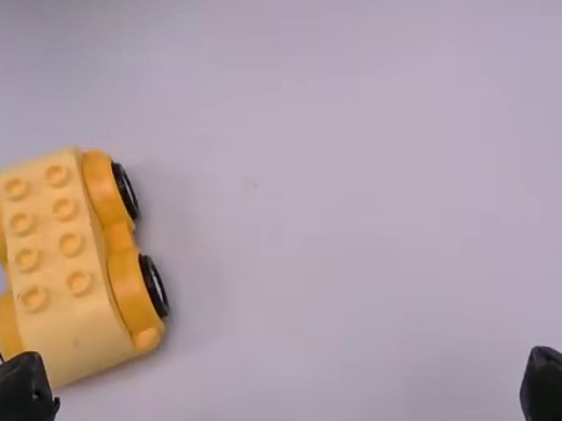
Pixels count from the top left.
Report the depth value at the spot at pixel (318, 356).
0.200 m

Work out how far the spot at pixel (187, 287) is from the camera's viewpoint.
0.214 m

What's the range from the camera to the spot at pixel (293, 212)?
0.229 m

